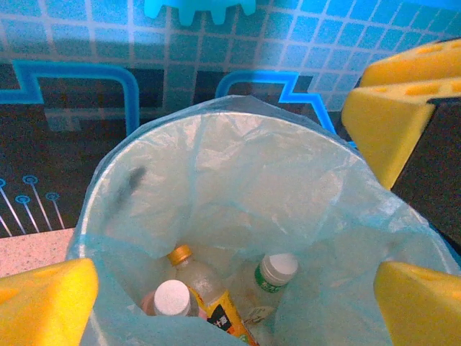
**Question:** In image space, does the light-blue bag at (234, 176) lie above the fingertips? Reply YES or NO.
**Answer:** YES

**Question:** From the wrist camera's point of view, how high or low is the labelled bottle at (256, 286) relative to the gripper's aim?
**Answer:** 224 millimetres down

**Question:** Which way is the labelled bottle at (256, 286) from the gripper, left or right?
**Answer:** right

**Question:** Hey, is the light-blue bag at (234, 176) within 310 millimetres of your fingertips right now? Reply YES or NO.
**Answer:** YES

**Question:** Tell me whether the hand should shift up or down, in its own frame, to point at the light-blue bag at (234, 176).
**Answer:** down

